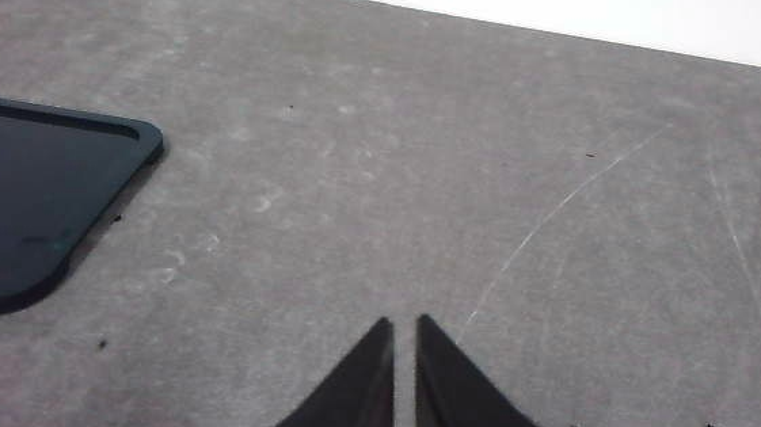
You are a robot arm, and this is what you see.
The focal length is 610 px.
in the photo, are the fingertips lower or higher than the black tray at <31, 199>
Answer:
The fingertips are lower in the photo.
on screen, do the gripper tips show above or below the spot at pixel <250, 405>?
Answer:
In the photo, the gripper tips are above the spot at pixel <250, 405>.
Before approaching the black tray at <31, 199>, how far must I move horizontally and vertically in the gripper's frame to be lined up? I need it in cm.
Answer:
Move 18.8 centimeters to the left and 4.5 centimeters down.
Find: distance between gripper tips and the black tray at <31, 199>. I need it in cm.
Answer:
About 26.9 centimeters straight-line.
